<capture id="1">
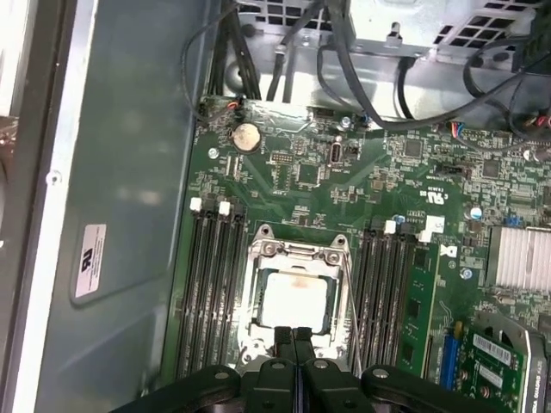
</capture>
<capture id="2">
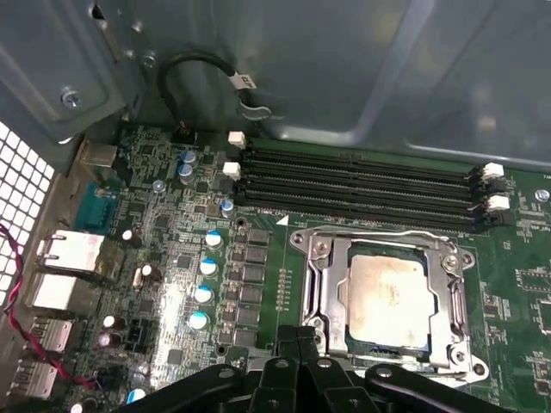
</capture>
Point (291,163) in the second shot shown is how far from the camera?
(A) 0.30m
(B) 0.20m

B

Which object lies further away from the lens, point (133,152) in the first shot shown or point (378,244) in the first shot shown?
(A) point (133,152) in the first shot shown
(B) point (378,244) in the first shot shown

B

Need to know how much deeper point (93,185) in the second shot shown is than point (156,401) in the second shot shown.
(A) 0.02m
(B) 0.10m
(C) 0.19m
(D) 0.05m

B

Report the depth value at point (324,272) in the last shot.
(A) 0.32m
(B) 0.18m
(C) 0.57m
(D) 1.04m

B

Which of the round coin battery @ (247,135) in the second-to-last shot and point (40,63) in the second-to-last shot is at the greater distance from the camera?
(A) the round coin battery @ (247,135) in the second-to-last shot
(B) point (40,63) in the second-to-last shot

A

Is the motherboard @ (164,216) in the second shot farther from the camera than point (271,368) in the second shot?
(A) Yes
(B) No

A

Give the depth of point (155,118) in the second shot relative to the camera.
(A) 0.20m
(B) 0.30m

A

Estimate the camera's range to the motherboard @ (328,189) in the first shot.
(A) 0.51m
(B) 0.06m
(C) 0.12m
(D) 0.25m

D

